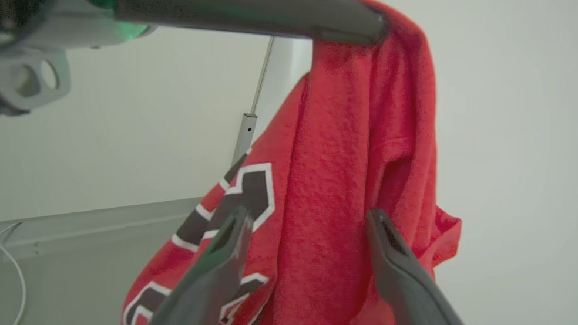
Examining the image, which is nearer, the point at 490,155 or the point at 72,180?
the point at 490,155

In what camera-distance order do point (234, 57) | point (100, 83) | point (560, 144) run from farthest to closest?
point (234, 57), point (100, 83), point (560, 144)

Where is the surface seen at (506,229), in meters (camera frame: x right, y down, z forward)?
(0.359, 0.109, 0.433)

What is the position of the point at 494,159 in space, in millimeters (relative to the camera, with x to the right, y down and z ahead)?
(339, -7, 446)

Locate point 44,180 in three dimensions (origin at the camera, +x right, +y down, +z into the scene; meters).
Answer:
(-0.468, 0.036, 0.574)

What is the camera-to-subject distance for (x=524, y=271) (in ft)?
1.369

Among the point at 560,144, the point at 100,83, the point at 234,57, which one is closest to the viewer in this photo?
the point at 560,144

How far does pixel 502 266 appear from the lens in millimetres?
430

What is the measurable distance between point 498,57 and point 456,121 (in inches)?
4.56

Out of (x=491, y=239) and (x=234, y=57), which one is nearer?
(x=491, y=239)

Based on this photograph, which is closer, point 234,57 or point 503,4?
point 503,4

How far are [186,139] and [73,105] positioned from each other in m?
0.232

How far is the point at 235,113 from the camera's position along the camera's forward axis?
2.480 feet

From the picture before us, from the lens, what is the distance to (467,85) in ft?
1.545

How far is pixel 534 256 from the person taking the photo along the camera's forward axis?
411 millimetres

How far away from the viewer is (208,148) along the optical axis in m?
0.763

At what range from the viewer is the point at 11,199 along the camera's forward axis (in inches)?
21.66

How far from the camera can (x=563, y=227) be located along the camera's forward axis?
39.2 cm

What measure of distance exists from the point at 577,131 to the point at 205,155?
29.64 inches

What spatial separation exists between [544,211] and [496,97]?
19.9cm

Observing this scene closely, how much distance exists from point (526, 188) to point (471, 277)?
173mm

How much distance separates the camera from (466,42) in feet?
1.563

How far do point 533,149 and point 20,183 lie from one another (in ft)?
2.926
